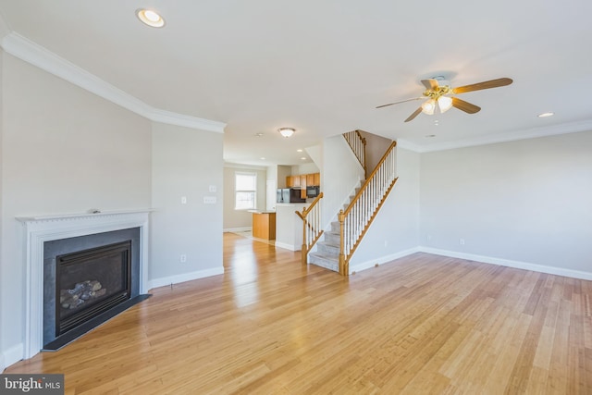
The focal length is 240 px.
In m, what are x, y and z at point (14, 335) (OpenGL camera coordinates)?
(-2.28, -1.11, -1.94)

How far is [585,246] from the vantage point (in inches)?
157

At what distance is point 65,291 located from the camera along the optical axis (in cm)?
238

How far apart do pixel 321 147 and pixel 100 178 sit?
12.3ft

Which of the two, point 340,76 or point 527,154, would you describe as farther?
point 527,154

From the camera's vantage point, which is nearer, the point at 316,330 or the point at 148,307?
the point at 316,330

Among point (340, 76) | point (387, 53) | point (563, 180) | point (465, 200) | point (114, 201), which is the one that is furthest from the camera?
point (465, 200)

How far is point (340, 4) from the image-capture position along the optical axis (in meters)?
1.52

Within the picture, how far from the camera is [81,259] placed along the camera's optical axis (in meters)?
2.51

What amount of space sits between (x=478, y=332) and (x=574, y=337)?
0.89 metres

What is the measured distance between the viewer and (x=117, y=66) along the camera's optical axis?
226 cm

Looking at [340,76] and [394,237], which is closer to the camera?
[340,76]

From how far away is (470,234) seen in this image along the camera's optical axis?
5.20 metres

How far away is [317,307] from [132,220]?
102 inches

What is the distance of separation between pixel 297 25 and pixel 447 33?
3.66 ft

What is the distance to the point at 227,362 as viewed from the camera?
6.47 ft

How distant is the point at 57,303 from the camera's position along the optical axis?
2.27 meters

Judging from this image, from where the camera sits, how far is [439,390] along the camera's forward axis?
66.7 inches

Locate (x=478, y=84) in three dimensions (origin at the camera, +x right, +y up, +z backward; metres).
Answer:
(1.63, 1.01, -2.14)

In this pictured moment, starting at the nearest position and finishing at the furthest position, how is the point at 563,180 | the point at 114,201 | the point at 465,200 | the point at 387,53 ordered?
the point at 387,53 < the point at 114,201 < the point at 563,180 < the point at 465,200

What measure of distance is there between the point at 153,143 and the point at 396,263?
4.84 metres

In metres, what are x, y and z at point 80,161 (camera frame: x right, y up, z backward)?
(-2.20, 0.37, -2.45)

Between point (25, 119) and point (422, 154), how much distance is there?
6.64 metres
